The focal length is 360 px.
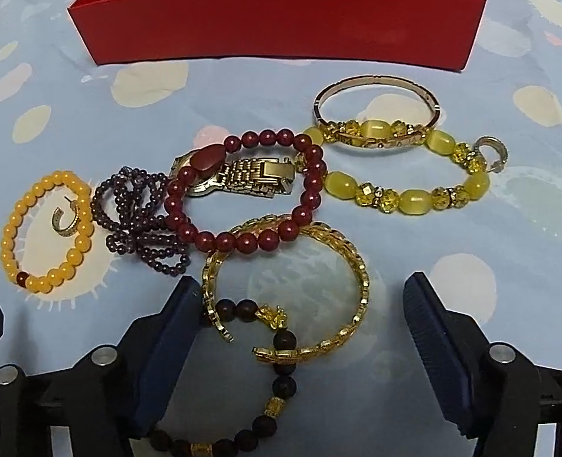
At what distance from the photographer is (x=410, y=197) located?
140 mm

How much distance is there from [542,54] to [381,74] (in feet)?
0.420

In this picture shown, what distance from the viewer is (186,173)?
148 mm

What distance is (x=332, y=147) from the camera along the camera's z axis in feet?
0.529

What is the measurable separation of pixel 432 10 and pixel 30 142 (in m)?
0.244

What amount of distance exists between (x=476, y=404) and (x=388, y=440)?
55 mm

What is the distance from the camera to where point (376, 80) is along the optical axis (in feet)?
0.579

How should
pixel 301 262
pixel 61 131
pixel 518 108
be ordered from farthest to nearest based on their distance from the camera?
pixel 61 131, pixel 518 108, pixel 301 262

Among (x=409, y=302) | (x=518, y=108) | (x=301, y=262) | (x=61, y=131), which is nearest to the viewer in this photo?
(x=409, y=302)

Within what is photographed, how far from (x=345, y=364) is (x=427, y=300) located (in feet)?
0.127

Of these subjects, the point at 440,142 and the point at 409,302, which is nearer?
the point at 409,302

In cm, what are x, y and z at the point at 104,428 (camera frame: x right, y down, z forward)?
(-3.4, 3.9, 5.7)

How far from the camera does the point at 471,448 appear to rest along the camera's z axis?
0.099 m

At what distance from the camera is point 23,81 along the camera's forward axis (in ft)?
0.725

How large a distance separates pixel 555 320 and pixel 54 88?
0.316m

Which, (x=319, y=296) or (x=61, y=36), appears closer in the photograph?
(x=319, y=296)

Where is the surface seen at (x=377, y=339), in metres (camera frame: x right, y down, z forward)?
(0.033, 0.040, 0.122)

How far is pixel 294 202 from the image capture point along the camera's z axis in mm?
150

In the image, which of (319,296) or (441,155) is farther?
(441,155)

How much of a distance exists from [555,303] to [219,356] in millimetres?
134

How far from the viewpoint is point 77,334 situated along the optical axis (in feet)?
0.435

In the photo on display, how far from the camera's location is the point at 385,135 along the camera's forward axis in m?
0.157

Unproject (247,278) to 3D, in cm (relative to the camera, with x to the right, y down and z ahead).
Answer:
(-1.3, 1.9, 13.7)
